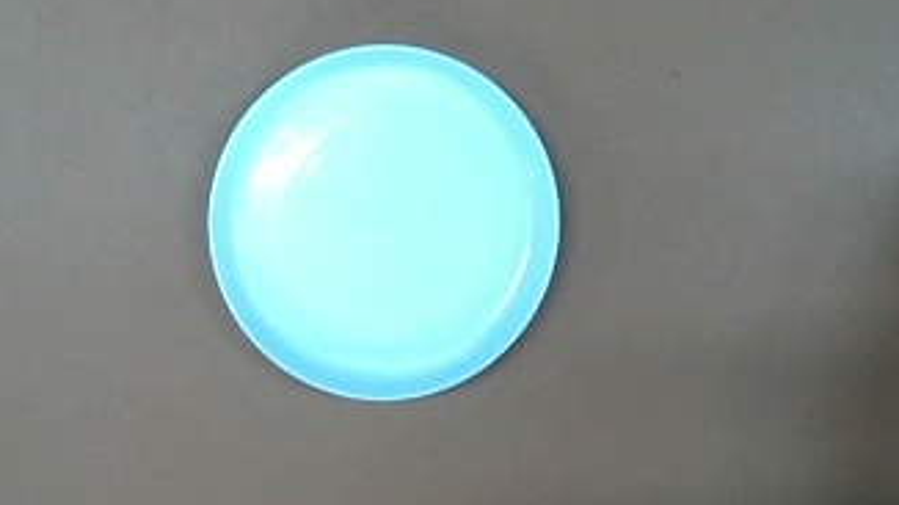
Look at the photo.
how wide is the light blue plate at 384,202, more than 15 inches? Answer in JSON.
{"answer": false}

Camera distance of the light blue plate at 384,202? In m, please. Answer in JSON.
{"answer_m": 0.574}

